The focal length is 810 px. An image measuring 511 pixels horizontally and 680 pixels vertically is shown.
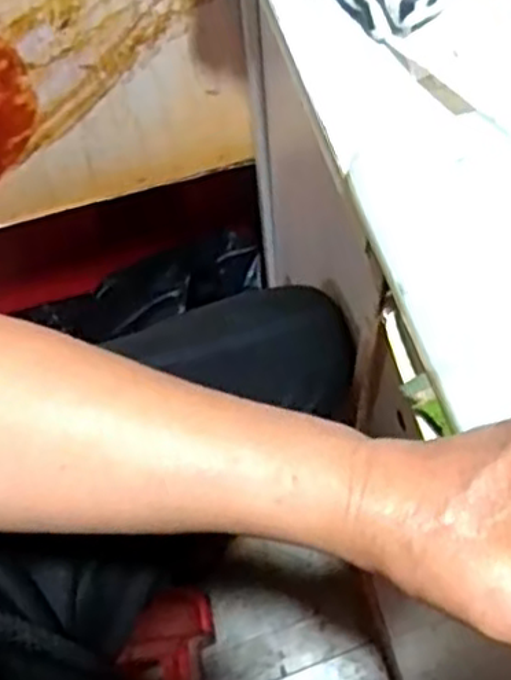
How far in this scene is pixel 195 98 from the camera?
2.341ft

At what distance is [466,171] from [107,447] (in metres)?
0.26

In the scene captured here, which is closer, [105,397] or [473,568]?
[473,568]

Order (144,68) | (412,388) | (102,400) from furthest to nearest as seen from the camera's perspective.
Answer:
(144,68), (412,388), (102,400)

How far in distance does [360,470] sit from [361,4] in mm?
330

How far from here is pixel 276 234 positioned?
2.869 feet

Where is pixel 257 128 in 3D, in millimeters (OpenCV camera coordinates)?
(3, -201, 765)

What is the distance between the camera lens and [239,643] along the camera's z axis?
965 mm

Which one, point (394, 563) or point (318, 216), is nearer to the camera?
point (394, 563)

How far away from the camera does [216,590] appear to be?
98.2 centimetres

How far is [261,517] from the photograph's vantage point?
0.941ft

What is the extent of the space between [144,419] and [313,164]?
0.55 meters

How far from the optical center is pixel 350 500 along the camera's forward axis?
0.925 feet

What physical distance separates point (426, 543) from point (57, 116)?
1.755 feet

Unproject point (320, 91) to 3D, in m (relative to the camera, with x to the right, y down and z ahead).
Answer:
(0.039, -0.149, 0.477)

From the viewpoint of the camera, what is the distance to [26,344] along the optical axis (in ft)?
0.97

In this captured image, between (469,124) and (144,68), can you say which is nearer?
(469,124)

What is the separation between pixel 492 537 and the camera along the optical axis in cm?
26.0

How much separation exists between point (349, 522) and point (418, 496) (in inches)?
1.01

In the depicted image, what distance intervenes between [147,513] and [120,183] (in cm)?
53.7

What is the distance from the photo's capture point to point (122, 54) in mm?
649

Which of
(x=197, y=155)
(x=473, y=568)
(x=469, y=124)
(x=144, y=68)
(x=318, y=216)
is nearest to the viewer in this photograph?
(x=473, y=568)

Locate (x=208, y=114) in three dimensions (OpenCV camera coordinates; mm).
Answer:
(-42, -204, 734)
